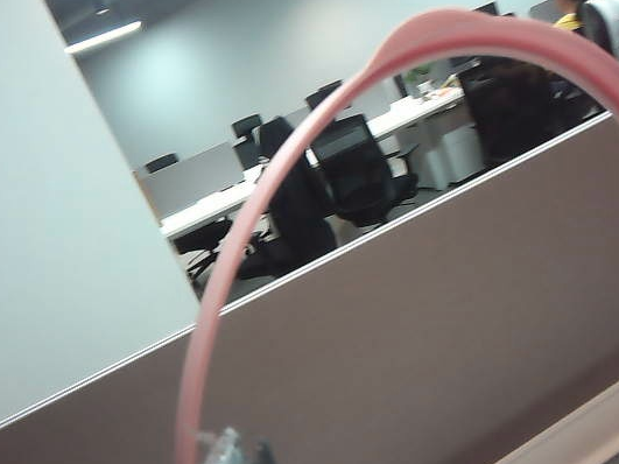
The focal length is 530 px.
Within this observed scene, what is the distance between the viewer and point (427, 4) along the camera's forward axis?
518.5 centimetres

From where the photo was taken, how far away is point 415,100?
436.8 cm

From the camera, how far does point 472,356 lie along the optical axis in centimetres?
59.6

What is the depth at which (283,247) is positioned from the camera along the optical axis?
10.262ft

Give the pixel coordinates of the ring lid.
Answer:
(250, 210)

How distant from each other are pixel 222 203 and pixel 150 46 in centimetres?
213.6

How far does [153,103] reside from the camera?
16.961ft

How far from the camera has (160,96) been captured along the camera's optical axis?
517.1cm

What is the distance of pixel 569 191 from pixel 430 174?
3.62m

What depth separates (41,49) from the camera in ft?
6.63

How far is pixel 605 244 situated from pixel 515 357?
0.17 meters

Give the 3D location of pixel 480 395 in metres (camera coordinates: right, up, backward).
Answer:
(0.196, -0.188, -0.609)

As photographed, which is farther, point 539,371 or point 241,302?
point 539,371

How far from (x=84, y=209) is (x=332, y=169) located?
2.00 metres

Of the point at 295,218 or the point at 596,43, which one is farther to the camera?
the point at 295,218

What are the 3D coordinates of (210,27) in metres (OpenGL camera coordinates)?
(-0.952, 1.962, -5.138)

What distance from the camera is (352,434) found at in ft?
1.84

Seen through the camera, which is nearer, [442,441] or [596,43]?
[442,441]
